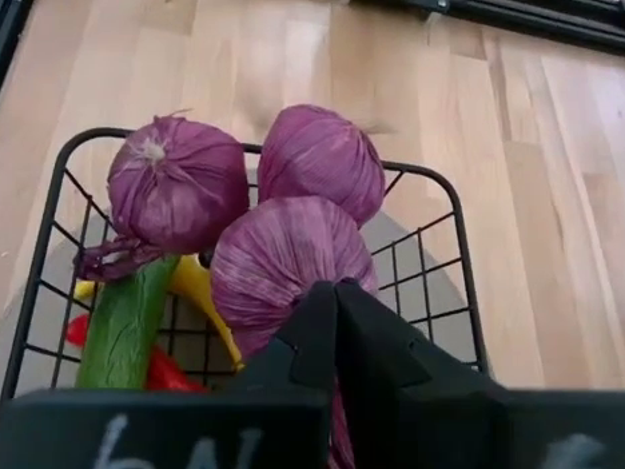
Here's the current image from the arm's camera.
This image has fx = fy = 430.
Operator: Depth of the point at x=366, y=62 from the viewer, in cm? Answer in JSON.
Robot: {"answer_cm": 45.5}
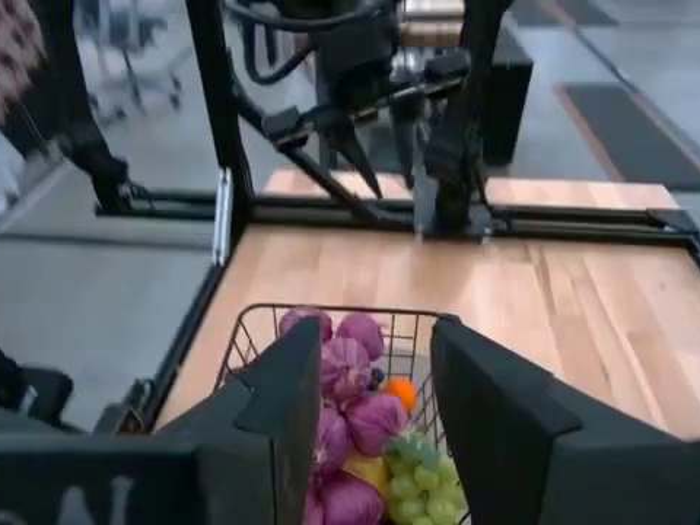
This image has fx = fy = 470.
Operator: Depth of the point at x=213, y=40 from the viewer, in cm? Answer in JSON.
Robot: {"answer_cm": 63.3}
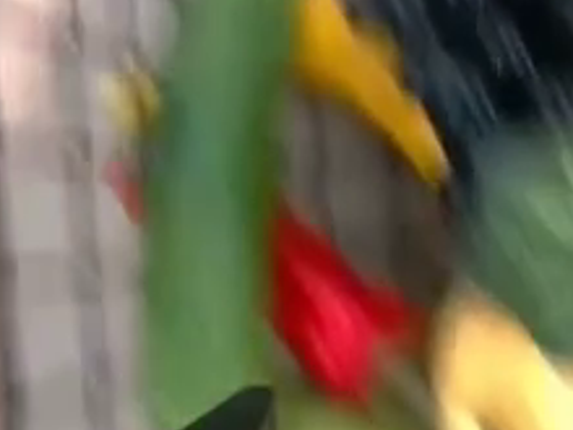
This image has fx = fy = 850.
Operator: Depth of the point at x=32, y=334 from the viewer, in cm? Answer in JSON.
Robot: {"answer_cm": 31.1}
